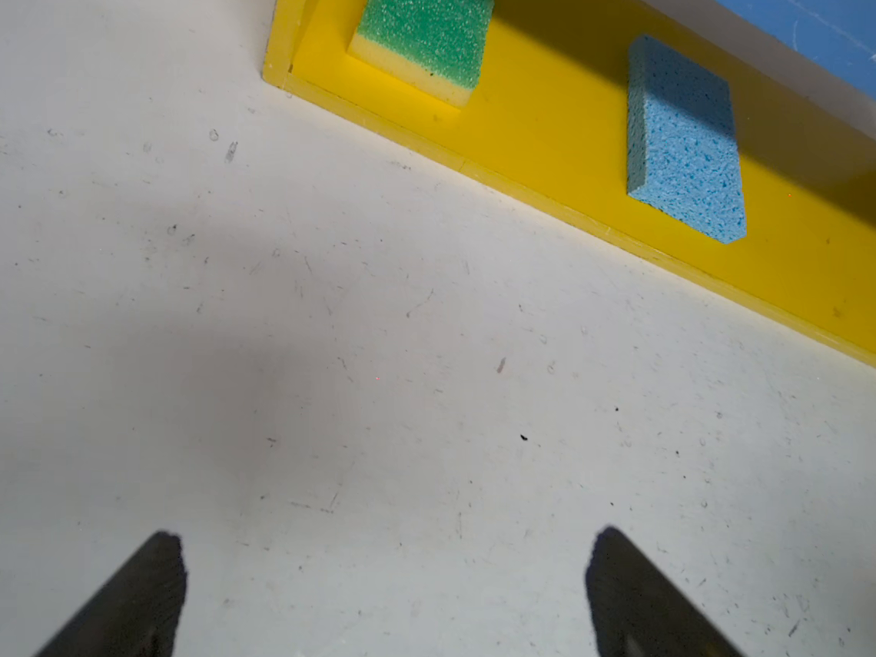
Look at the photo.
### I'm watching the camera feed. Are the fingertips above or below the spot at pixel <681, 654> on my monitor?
above

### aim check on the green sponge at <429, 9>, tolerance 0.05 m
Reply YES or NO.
NO

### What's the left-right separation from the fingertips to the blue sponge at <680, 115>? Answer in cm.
right 18.9 cm

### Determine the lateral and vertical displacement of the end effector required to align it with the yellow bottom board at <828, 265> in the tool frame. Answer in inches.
right 11.9 in / down 3.0 in

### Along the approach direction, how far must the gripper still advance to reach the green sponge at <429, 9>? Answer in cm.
23.6 cm

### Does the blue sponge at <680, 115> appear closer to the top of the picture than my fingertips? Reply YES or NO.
YES

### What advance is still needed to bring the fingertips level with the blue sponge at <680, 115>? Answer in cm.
26.9 cm

